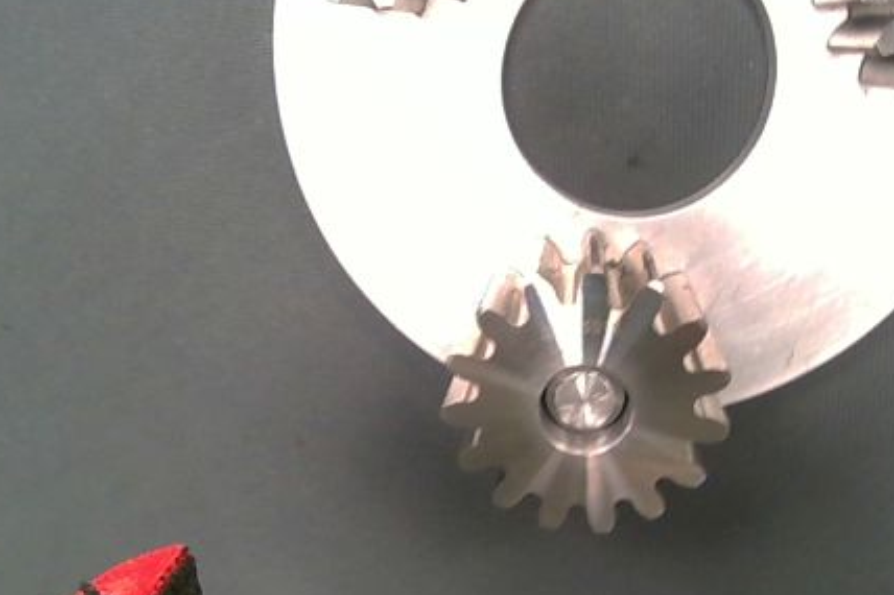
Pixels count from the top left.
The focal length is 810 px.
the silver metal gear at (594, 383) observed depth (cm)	13.9
